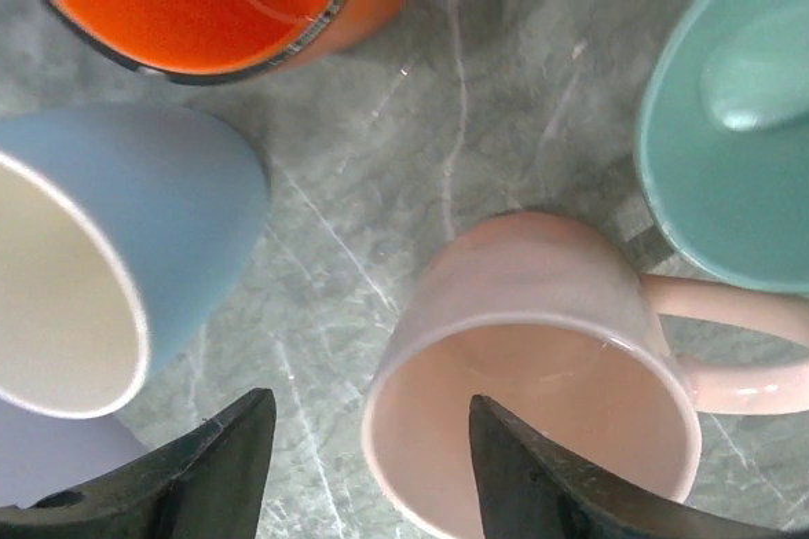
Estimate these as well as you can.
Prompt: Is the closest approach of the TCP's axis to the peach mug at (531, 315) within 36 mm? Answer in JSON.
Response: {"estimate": false}

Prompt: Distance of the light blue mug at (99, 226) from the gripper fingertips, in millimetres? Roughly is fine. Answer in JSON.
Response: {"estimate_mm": 82}

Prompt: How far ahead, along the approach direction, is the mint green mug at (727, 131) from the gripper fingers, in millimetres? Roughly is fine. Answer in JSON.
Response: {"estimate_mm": 76}

